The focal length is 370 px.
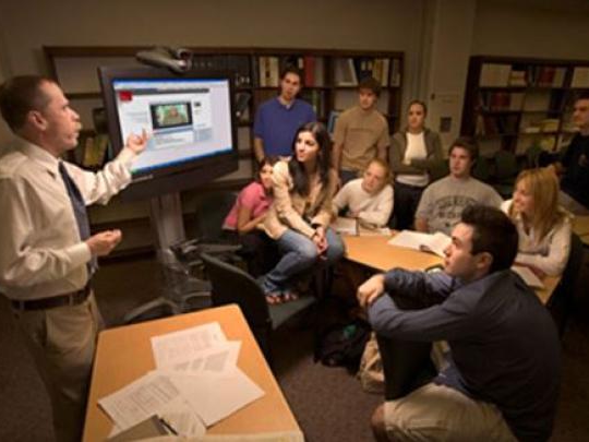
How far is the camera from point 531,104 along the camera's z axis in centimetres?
540

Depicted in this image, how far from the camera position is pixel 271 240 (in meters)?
2.42

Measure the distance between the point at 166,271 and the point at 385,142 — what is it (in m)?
2.05

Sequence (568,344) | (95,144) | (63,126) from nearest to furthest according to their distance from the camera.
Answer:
(63,126)
(568,344)
(95,144)

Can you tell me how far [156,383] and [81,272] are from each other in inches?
22.2

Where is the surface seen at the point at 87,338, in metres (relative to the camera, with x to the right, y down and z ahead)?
(-0.79, 0.45, 1.43)

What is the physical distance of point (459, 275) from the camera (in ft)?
4.36

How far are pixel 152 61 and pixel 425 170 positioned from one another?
2.26 meters

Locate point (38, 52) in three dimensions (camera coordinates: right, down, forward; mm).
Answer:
(-2169, -1427, 3181)

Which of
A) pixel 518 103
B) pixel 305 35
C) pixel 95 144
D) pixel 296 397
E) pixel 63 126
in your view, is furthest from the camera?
pixel 518 103

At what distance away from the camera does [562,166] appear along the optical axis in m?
2.72

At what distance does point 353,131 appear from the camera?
3.16m

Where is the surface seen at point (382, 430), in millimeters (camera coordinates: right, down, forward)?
(318, 754, 1333)

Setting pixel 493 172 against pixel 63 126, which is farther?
pixel 493 172

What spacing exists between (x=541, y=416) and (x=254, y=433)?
97 centimetres

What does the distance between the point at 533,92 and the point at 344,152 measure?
12.9ft

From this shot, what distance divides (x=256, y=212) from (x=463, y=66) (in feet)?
12.2

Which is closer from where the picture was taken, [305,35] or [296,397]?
[296,397]

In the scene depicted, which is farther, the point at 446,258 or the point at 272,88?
the point at 272,88

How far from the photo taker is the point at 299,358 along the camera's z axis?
91.5 inches

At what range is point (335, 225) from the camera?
8.22ft

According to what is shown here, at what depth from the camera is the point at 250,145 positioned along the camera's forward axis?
4050 mm

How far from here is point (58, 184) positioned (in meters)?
1.28
